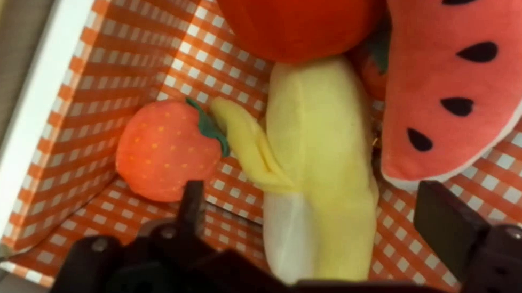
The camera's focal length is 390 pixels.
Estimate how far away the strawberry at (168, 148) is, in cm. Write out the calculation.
Real span ≈ 5.4 cm
Edge pixels: (124, 180), (211, 117)
Span in the image = √((211 - 124)² + (180 - 117)²) = 107 px
Depth = focal length · real span / span in the image = 390 · 5.4 / 107 = 19.7 cm
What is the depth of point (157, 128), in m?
0.189
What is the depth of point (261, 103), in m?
0.235
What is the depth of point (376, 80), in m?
0.199
